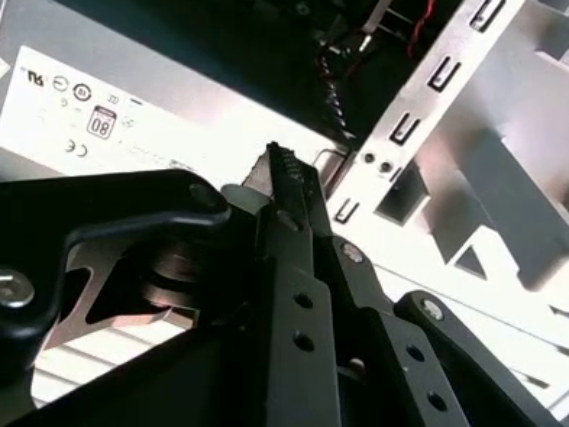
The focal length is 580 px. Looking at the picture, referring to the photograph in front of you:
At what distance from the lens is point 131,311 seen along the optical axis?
10.9 cm

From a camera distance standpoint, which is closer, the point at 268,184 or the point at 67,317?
the point at 67,317

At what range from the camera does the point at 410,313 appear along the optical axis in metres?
0.120

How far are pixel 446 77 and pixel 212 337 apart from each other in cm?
13.5

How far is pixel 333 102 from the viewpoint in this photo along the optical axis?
25.5 cm

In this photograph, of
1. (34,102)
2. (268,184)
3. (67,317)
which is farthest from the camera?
(34,102)

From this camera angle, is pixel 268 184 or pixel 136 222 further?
pixel 268 184

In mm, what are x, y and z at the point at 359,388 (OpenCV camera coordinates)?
(12, 29, 95)

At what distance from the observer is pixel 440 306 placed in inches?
4.95

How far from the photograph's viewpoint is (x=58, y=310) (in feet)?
0.248

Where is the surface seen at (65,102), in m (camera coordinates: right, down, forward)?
(-0.080, -0.041, 0.205)

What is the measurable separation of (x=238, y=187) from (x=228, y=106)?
76mm

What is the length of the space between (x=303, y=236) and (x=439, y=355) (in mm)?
36

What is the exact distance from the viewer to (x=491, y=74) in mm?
361

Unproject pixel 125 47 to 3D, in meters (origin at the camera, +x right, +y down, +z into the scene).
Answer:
(-0.055, -0.058, 0.196)

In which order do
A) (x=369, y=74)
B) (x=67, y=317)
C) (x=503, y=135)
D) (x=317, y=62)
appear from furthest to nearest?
(x=503, y=135)
(x=317, y=62)
(x=369, y=74)
(x=67, y=317)

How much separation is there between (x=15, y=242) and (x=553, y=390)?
21.27 inches

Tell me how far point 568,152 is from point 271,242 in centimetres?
33.8

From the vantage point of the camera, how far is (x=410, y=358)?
0.311 ft

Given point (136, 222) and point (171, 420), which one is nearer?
point (171, 420)

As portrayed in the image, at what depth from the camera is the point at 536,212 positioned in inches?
11.85

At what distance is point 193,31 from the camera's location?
0.239 m

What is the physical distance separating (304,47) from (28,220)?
251 millimetres
